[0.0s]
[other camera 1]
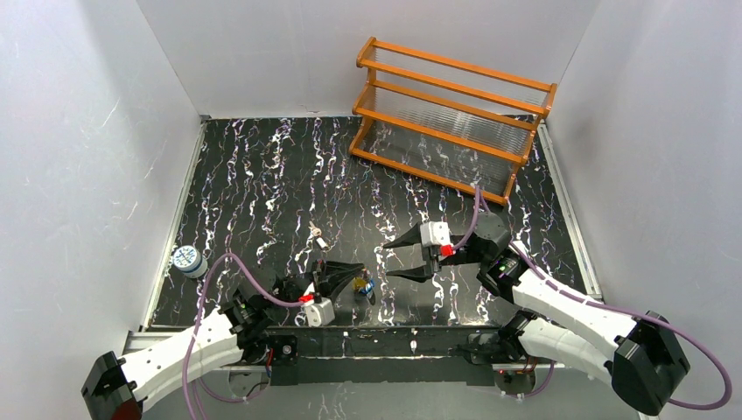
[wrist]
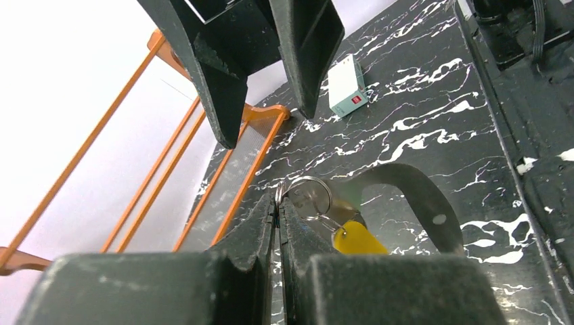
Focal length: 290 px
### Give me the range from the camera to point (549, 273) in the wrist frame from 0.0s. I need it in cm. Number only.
20.7

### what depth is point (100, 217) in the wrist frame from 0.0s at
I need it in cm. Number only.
66.0

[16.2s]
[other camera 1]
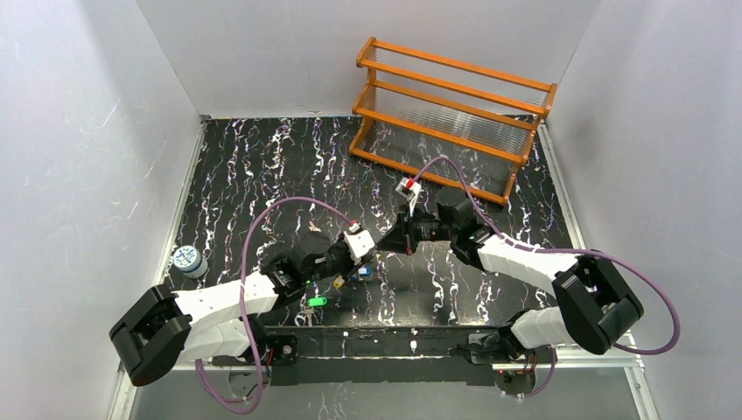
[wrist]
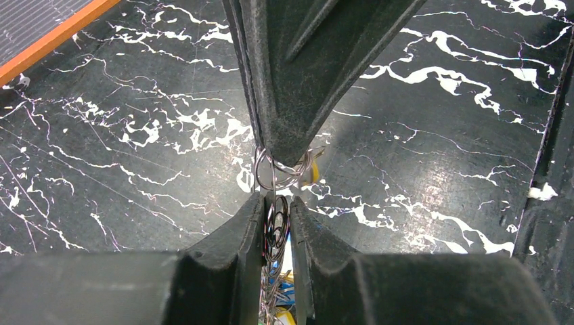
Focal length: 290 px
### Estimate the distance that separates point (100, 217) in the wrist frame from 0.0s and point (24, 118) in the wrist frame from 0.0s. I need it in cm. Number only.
25.9

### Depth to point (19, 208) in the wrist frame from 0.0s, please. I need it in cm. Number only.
56.9

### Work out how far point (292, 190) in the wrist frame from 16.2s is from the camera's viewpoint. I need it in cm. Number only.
24.7

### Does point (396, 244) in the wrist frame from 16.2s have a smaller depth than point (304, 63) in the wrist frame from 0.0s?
nope

